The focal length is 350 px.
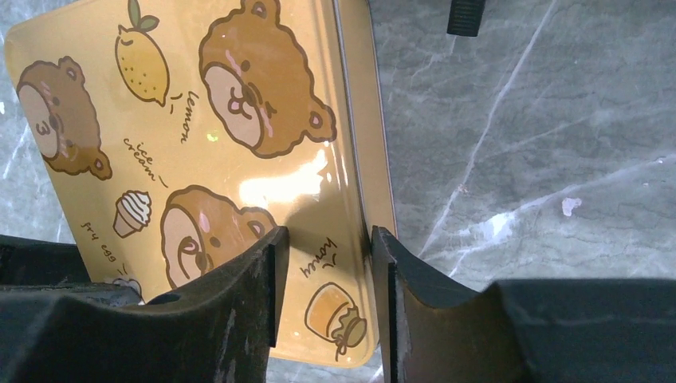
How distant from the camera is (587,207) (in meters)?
0.161

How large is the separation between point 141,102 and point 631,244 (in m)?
0.235

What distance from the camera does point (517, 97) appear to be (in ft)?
0.528

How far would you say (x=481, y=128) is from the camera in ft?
0.557

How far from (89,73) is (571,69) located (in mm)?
221

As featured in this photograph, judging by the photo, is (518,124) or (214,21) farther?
(518,124)

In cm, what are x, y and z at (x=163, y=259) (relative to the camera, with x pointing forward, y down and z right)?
(18.2, 3.7, -9.6)

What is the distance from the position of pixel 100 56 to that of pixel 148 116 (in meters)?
0.035

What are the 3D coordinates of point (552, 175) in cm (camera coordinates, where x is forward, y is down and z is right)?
(16.4, -0.7, 9.9)

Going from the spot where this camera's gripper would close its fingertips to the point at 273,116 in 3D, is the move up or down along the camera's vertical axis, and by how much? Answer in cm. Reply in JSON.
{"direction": "up", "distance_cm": 4.7}

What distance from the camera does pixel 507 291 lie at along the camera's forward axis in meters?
0.038

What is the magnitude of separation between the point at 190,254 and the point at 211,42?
4.01 inches

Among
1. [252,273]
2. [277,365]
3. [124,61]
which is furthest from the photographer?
[277,365]

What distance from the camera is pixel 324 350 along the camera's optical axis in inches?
6.37

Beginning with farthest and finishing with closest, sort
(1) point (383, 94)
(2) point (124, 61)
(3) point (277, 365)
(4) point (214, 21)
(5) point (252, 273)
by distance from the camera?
(3) point (277, 365) → (1) point (383, 94) → (2) point (124, 61) → (4) point (214, 21) → (5) point (252, 273)

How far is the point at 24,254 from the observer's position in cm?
19.9

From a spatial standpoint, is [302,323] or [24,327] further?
[302,323]

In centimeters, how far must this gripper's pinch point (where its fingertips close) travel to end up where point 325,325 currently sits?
4.4

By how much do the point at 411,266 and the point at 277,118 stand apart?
0.077 meters

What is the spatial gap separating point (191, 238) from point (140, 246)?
0.124 ft

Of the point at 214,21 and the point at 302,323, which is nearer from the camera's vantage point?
the point at 214,21

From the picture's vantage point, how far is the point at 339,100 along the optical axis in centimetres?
12.7

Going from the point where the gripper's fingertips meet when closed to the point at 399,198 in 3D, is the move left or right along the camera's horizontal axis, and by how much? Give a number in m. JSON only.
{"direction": "right", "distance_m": 0.037}

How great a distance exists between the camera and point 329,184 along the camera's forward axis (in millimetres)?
136

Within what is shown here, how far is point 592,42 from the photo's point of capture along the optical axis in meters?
0.146

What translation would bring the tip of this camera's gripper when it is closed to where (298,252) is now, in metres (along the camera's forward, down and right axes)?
(0.002, 0.009, -0.014)

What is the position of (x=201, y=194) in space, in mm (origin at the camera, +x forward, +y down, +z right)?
(160, 2, -66)
